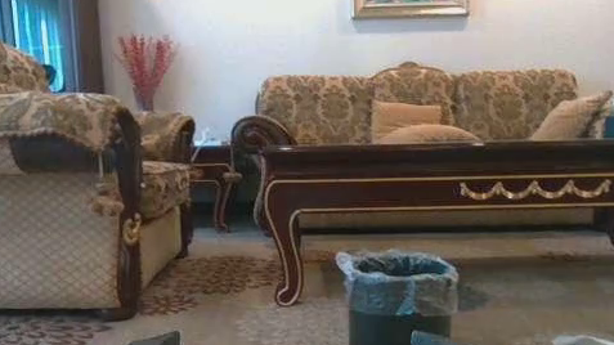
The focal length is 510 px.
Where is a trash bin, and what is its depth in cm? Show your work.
Location: (402, 292)
Edge pixels: (349, 319), (454, 313)
Size in pixels = √((454 − 349)² + (319 − 313)²) = 105 px
Physical size ≈ 21.1 cm
Distance = focal length × physical size / size in pixels = 510 × 21.1 / 105 = 102.5 cm
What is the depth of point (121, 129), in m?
1.468
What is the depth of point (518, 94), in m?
3.248
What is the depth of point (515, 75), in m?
3.279
